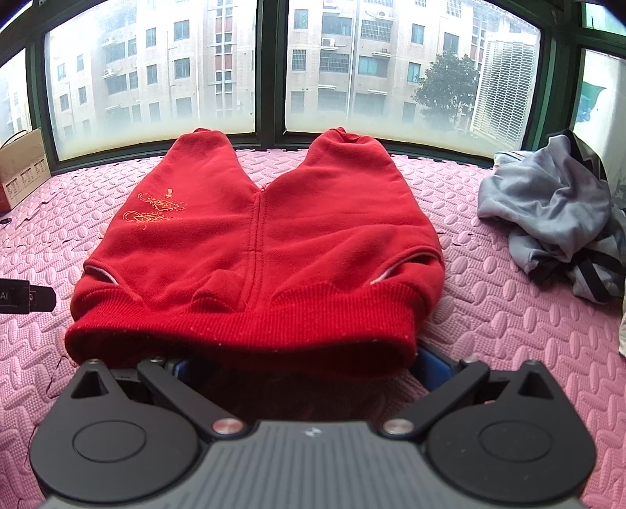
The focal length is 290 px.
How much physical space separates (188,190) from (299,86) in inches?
12.45

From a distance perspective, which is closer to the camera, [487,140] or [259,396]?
[259,396]

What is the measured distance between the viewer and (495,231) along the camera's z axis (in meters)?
0.29

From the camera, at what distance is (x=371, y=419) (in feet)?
0.44

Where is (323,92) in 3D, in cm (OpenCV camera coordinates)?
(2.2, -34.1, 48.0)

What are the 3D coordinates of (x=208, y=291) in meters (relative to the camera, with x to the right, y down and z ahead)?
(-0.052, 0.010, 0.140)

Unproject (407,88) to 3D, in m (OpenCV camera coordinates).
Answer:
(0.188, -0.362, 0.471)

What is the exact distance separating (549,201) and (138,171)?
1.999 feet

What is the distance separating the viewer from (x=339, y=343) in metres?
0.12

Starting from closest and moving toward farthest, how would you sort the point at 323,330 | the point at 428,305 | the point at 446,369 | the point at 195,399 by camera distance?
the point at 195,399 → the point at 446,369 → the point at 323,330 → the point at 428,305

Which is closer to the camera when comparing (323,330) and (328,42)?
(323,330)

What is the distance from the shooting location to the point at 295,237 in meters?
0.24

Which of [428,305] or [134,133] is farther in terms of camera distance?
[134,133]

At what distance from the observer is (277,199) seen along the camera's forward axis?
0.27 metres

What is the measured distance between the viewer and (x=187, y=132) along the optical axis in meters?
0.52

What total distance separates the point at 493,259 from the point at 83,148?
840mm

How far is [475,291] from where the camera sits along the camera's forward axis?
0.21m

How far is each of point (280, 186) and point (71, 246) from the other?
24.8 cm

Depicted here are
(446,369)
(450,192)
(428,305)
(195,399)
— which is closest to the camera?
(195,399)

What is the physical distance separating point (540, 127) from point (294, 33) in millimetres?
569

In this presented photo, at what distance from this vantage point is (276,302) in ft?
0.47

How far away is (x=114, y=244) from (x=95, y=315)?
0.11 metres

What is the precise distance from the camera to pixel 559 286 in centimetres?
21.8
